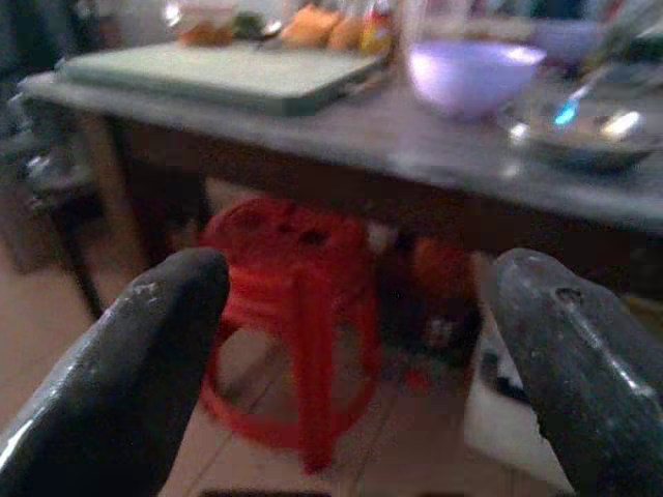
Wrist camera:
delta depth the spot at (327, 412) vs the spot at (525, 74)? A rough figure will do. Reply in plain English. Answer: Roughly 340 millimetres.
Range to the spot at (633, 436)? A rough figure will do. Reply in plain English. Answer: Its depth is about 57 millimetres.
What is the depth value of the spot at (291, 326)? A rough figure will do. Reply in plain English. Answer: I'd estimate 632 millimetres.
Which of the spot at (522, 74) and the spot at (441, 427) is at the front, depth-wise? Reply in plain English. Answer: Should be the spot at (522, 74).
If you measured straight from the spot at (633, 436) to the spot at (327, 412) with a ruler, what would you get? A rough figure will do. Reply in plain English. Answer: Just about 740 millimetres.
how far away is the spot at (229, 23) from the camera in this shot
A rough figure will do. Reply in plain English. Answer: About 680 millimetres.
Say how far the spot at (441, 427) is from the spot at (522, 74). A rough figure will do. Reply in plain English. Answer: Roughly 739 millimetres.
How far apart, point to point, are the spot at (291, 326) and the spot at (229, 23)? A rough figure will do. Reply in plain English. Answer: I'd say 503 millimetres.
